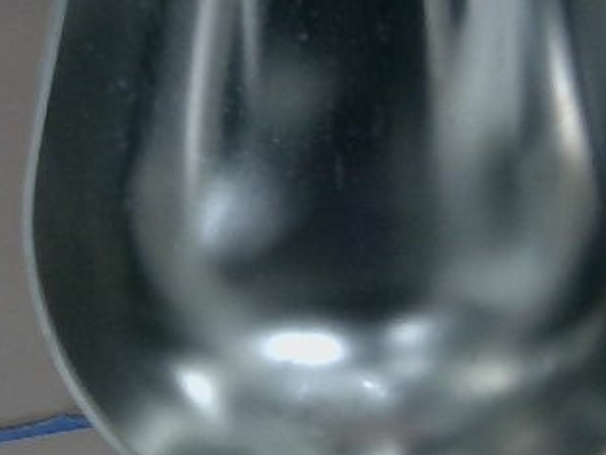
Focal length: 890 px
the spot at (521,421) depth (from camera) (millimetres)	162
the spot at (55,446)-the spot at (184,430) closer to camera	spot at (184,430)
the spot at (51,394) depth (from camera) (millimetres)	395
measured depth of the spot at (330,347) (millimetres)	165
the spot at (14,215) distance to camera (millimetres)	363
